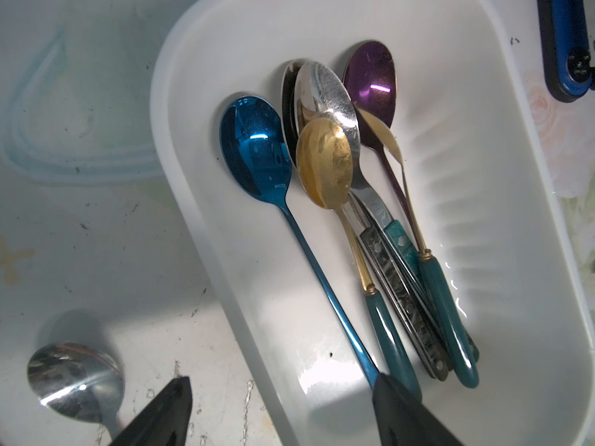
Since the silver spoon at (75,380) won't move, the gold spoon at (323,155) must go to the left in the image to meet it.
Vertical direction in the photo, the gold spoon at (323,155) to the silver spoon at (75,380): down.
